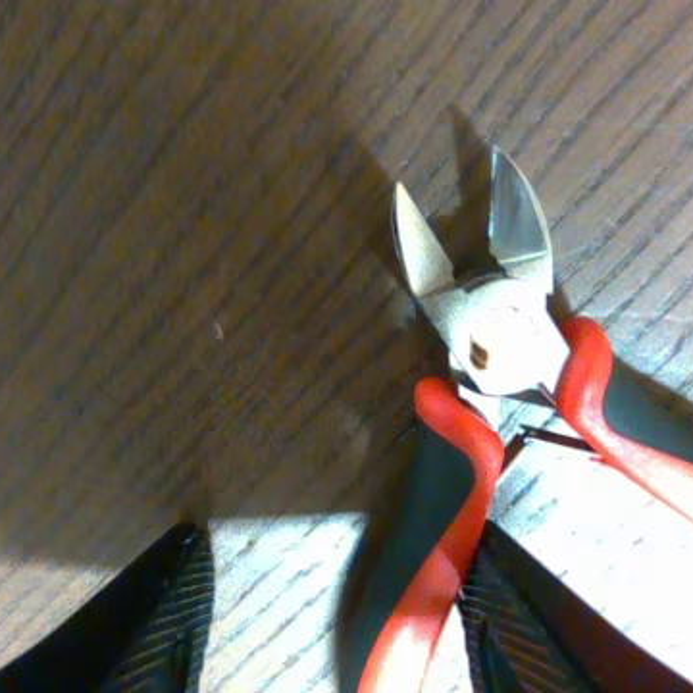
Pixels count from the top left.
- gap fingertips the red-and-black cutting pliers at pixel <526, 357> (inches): 2
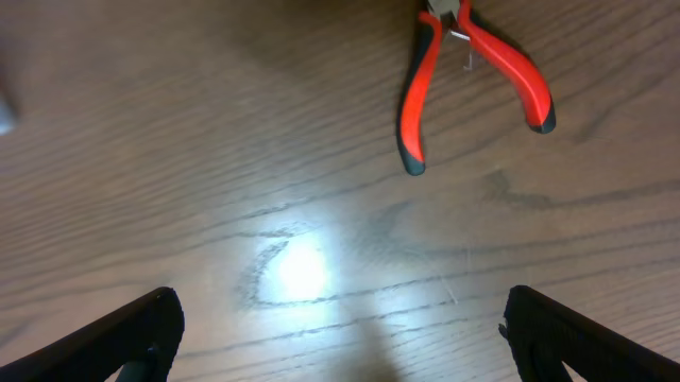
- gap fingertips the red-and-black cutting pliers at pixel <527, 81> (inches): 6
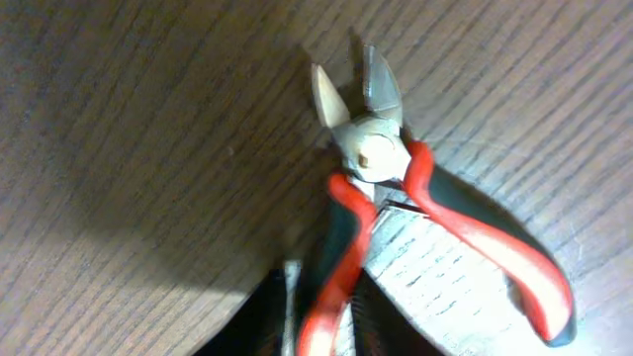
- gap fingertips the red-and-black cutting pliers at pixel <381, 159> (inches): 2
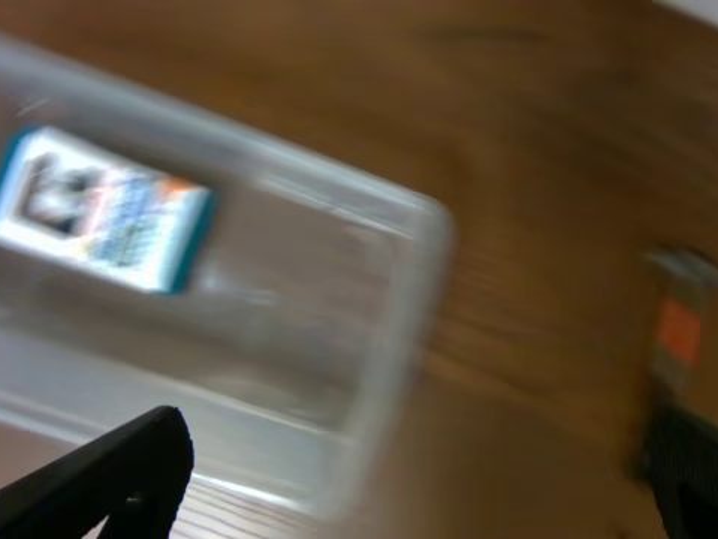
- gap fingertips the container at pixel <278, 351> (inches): 11
